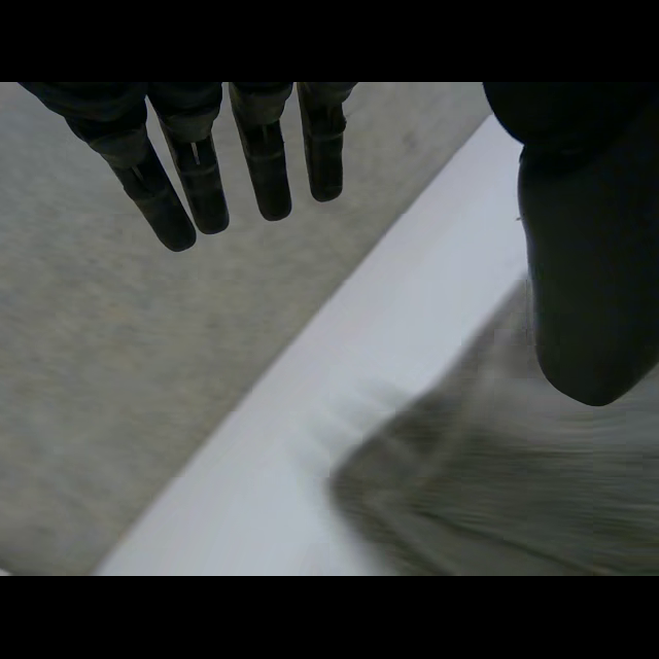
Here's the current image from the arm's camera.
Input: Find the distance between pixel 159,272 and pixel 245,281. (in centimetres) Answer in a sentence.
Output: distance from pixel 159,272 to pixel 245,281 is roughly 11.0 centimetres
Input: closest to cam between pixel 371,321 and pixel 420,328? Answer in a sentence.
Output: Between pixel 371,321 and pixel 420,328, the one that comes first in depth is pixel 420,328.
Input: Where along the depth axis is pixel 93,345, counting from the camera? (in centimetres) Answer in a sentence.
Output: From the look of it, pixel 93,345 is 48.3 centimetres from the camera.
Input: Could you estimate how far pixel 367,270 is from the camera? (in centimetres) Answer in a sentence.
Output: The distance between the lens and pixel 367,270 is 57.2 centimetres.
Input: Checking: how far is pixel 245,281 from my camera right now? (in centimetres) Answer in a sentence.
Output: Measured from the camera, pixel 245,281 is 55.1 centimetres away.
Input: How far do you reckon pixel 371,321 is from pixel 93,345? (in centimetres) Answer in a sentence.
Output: The actual distance between pixel 371,321 and pixel 93,345 is close to 33.3 centimetres.
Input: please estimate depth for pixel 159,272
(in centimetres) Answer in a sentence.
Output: The depth of pixel 159,272 is 50.6 centimetres.
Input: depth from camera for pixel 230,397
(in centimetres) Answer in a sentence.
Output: Along the camera's viewing axis, pixel 230,397 is 55.3 centimetres out.
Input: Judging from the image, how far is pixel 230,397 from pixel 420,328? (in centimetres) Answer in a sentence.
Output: The vector from pixel 230,397 to pixel 420,328 has a length of 30.2 centimetres.
